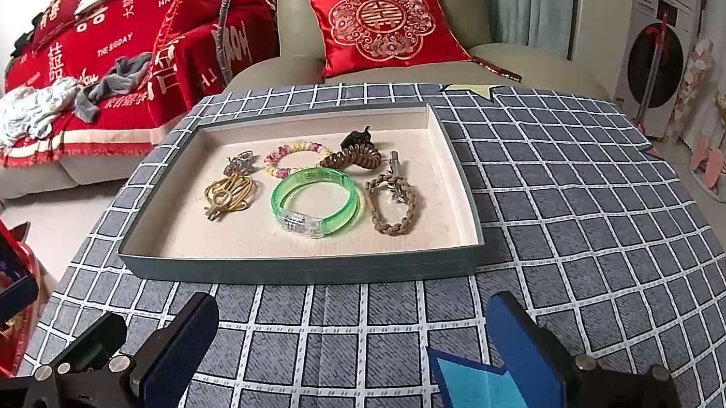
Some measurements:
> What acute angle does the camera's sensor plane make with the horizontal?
around 47°
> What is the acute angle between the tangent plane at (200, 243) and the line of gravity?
around 89°
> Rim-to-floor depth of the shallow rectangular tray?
around 3 centimetres
